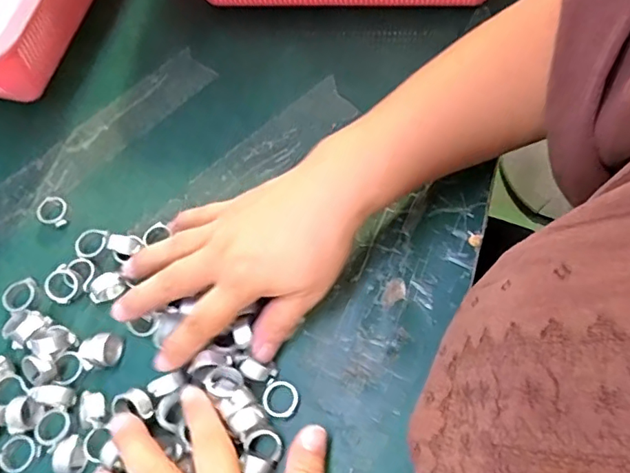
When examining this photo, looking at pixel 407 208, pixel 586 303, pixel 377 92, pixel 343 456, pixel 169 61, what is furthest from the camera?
pixel 169 61

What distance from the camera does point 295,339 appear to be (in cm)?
34.0

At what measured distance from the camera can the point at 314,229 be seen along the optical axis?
29.5cm

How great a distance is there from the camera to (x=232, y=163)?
404mm

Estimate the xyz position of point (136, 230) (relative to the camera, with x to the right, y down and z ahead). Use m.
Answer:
(-0.126, -0.004, 0.389)

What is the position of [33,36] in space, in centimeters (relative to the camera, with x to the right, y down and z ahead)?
(-20.9, -15.0, 41.6)

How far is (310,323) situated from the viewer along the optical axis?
0.344 meters

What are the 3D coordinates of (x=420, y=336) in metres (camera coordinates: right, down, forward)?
(0.068, 0.065, 0.330)

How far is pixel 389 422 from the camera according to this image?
0.312 meters

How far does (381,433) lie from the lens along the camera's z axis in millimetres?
310

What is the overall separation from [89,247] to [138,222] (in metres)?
0.036

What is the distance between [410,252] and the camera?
0.352m

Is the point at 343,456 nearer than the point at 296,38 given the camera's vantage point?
Yes

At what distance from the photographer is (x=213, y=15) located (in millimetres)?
463

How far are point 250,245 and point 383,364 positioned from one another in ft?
0.368

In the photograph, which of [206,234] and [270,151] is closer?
[206,234]

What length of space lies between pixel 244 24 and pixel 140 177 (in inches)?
6.34

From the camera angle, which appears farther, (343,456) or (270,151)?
(270,151)

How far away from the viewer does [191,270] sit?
318mm

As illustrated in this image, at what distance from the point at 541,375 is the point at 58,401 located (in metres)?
0.279

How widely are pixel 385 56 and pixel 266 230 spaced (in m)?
0.212

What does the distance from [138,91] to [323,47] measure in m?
0.156

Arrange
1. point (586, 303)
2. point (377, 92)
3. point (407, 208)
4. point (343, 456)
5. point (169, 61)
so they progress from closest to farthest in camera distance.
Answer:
point (586, 303)
point (343, 456)
point (407, 208)
point (377, 92)
point (169, 61)
